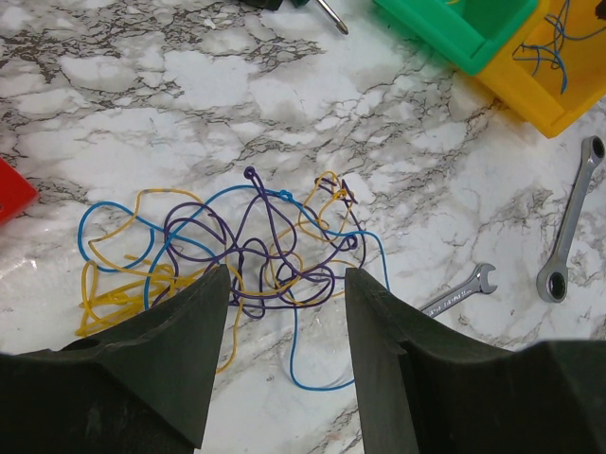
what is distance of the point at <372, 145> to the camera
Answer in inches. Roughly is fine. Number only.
12
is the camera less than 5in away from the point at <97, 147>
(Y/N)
N
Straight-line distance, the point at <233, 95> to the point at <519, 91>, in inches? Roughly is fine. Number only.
11
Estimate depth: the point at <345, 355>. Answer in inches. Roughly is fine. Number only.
11
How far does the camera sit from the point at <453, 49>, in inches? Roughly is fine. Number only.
13
